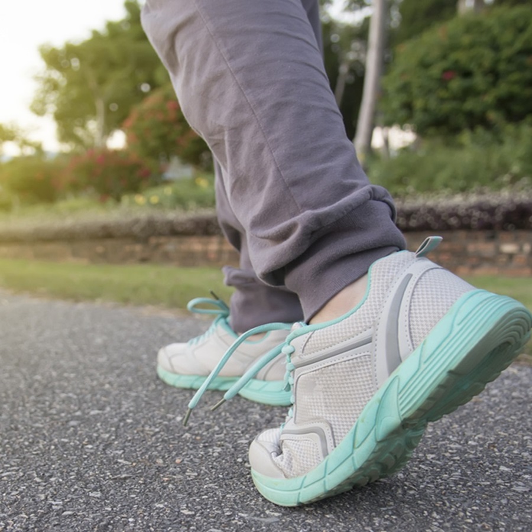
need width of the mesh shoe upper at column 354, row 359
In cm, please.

8.0 cm

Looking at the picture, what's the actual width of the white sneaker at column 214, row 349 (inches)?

3.9 in

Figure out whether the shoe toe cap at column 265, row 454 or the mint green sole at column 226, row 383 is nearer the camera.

the shoe toe cap

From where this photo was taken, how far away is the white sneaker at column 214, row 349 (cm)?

106.1 cm

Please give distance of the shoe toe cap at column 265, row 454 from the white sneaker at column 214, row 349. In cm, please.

29.1 cm

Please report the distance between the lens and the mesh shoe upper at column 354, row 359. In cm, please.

74.2 cm

